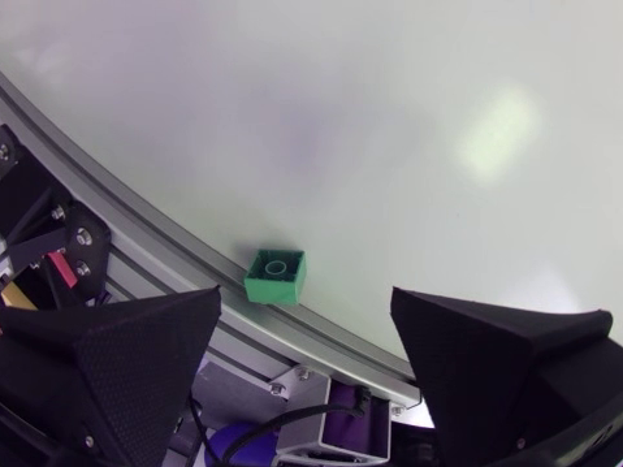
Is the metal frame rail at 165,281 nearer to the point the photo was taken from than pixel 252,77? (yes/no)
No
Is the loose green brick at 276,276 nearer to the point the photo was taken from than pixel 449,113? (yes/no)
No
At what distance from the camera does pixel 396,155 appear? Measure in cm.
14.9 cm
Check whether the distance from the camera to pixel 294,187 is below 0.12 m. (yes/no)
No
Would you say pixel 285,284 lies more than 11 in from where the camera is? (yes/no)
No
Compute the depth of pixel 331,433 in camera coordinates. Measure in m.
0.165 m
